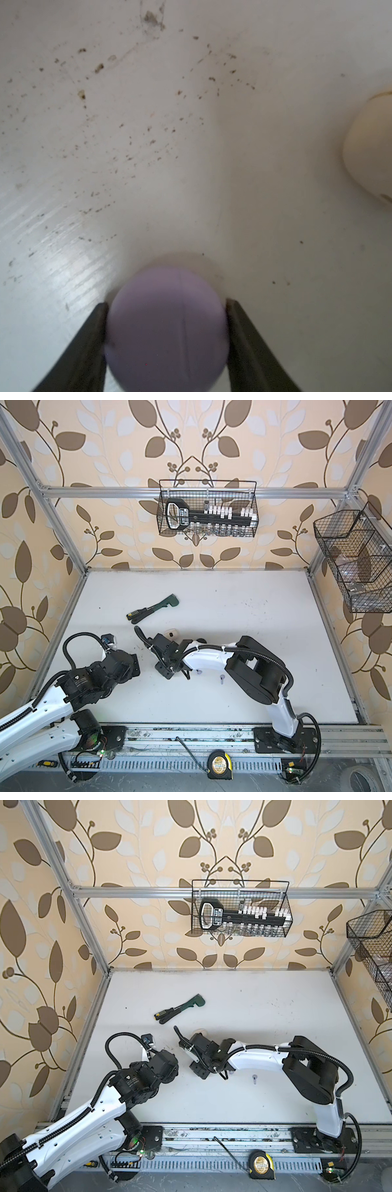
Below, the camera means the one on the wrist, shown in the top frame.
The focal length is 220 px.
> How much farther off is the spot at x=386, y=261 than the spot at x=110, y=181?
about 2.5 centimeters
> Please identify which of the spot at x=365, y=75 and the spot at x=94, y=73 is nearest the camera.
the spot at x=94, y=73
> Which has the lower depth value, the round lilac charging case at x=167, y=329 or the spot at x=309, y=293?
the round lilac charging case at x=167, y=329
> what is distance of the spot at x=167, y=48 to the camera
about 9.6 centimeters
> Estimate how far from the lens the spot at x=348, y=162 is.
about 10.5 centimeters
